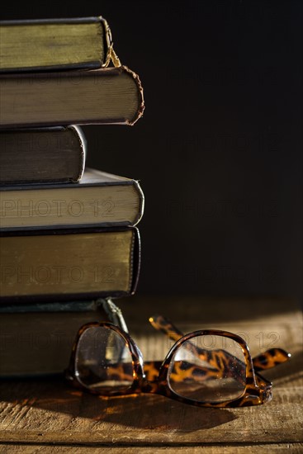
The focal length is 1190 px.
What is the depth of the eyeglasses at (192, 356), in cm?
79.9
